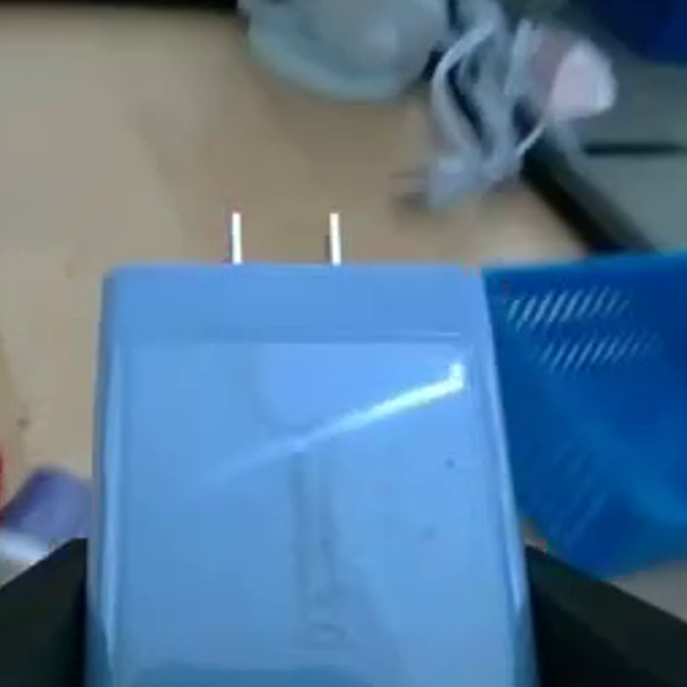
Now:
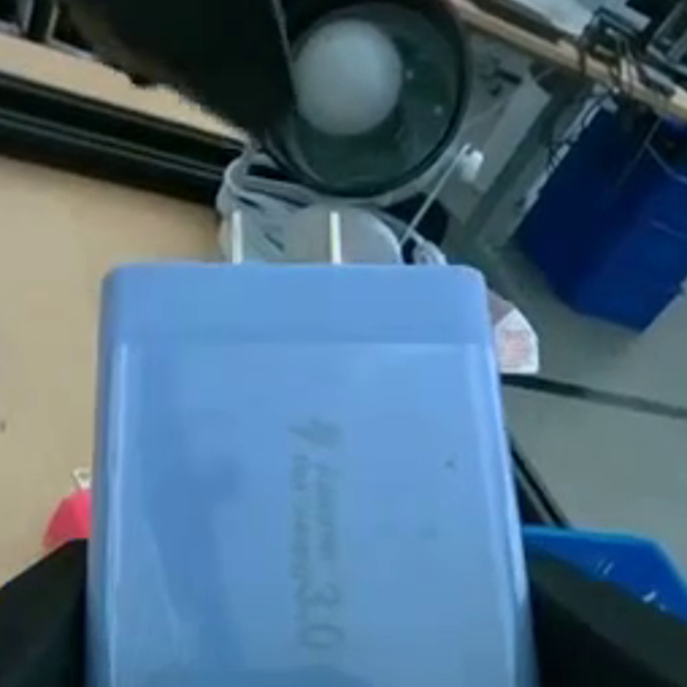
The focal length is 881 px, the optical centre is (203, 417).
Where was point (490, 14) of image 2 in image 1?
out of view
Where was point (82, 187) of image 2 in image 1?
[98, 20]
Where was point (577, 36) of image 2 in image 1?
out of view
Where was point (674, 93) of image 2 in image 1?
out of view
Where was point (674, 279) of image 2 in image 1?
out of view
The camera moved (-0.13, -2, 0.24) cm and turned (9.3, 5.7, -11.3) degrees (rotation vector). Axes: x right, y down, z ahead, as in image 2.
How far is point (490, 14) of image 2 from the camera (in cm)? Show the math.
In image 1: out of view, so can't triangulate
Depth by eye: about 219.8 cm
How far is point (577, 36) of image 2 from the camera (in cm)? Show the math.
In image 1: out of view, so can't triangulate
Depth by eye: about 244.4 cm
